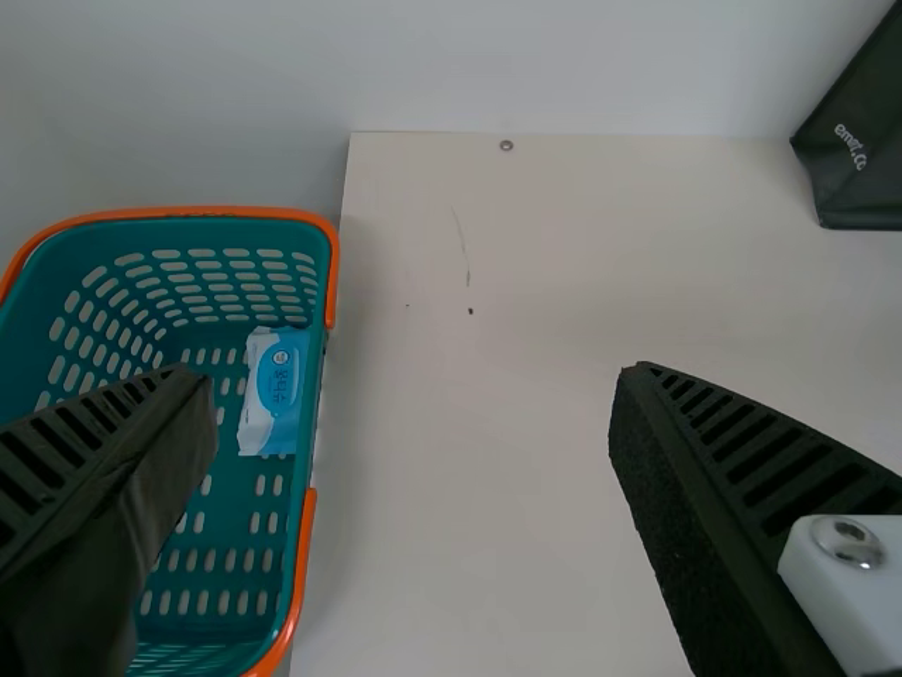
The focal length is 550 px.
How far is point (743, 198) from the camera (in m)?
0.557
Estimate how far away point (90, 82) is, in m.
0.549
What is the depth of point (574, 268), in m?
0.524
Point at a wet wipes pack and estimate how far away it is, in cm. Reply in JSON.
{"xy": [276, 351], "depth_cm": 58.1}
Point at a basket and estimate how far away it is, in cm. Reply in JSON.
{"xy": [130, 292], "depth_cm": 55.3}
